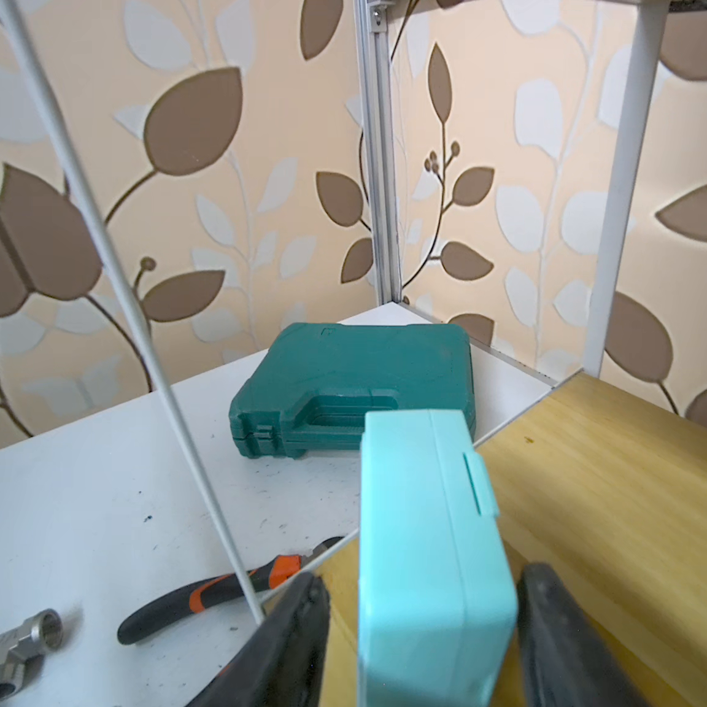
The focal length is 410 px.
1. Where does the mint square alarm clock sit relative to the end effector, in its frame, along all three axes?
Right 0.2 centimeters, then up 1.6 centimeters, then back 0.5 centimeters
